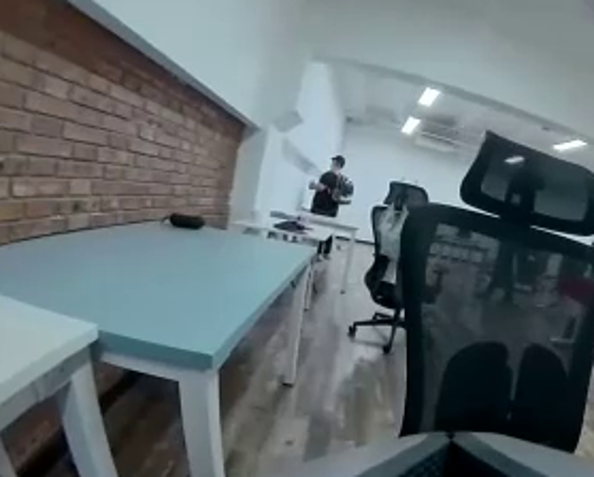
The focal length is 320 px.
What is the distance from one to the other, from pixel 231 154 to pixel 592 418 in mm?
3065

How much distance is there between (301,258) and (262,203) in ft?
5.00

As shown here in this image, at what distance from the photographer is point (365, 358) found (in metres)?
2.07

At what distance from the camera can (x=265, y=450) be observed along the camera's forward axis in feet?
3.98

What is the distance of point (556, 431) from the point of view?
446 mm

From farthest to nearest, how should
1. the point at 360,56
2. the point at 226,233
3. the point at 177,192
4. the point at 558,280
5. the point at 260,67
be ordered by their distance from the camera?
the point at 360,56, the point at 260,67, the point at 177,192, the point at 226,233, the point at 558,280

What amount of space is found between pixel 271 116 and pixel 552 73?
2.44 meters

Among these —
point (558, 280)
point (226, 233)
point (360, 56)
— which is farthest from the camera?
point (360, 56)

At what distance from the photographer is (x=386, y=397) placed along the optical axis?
1.61 metres

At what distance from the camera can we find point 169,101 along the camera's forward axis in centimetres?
161.0

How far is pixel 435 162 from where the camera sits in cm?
493.0

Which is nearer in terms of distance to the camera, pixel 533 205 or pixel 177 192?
pixel 533 205

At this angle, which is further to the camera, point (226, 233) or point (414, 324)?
point (226, 233)

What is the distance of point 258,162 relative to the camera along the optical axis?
8.517ft

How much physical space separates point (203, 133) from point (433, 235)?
179.0 centimetres

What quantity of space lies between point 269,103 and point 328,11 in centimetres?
89.8

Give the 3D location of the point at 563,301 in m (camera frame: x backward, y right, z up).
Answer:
(-0.491, 0.524, -0.123)

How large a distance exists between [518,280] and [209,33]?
1665mm

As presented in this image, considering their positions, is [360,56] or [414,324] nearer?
[414,324]

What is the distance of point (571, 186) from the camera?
20.08 inches

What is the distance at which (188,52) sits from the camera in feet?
4.61

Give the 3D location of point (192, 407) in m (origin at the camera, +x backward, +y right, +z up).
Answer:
(-0.537, -0.192, -0.272)

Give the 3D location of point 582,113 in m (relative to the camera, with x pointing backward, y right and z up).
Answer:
(-2.085, 2.426, 1.273)
